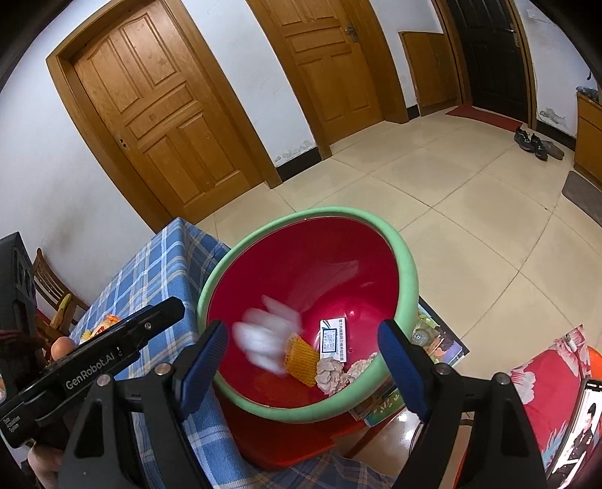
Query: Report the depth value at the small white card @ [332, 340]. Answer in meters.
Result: 0.41
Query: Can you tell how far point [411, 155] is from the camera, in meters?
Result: 1.27
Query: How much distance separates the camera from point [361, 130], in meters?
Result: 1.82
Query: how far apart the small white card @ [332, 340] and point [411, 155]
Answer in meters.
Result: 1.37
